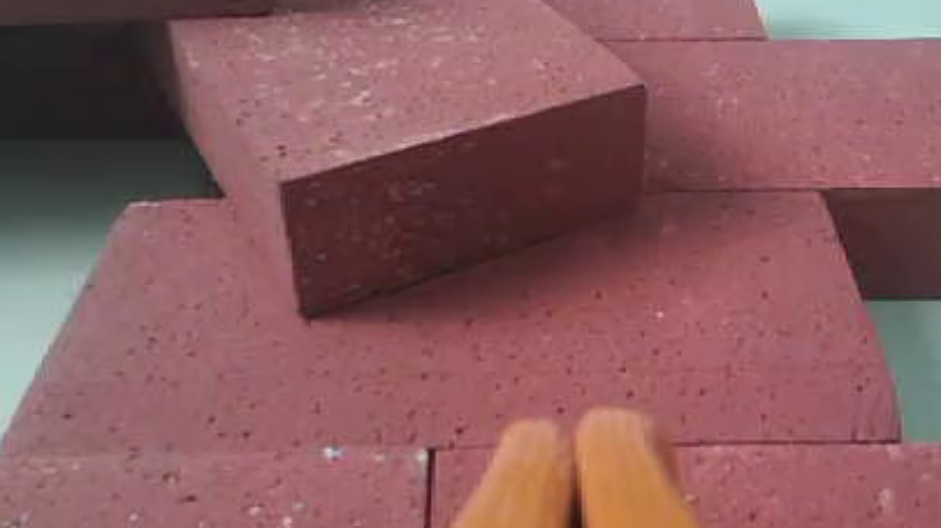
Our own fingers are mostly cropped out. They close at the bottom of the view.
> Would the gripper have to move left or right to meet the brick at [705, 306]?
Right
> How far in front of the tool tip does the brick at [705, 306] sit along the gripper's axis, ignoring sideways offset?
20.7 cm
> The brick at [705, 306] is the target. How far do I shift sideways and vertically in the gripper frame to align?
Right: 3.9 cm; down: 7.8 cm
